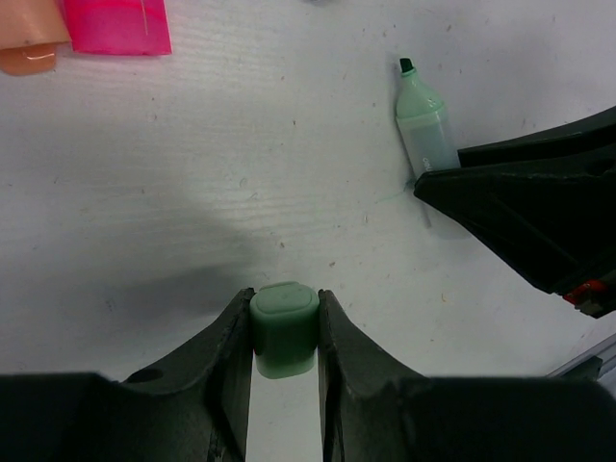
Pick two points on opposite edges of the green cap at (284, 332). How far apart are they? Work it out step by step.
Actual size ~ 3.3 cm
Endpoints: (284, 282), (284, 377)
Apparent size = 377 - 282 = 95 px
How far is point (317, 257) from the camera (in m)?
0.186
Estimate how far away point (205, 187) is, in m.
0.145
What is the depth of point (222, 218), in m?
0.152
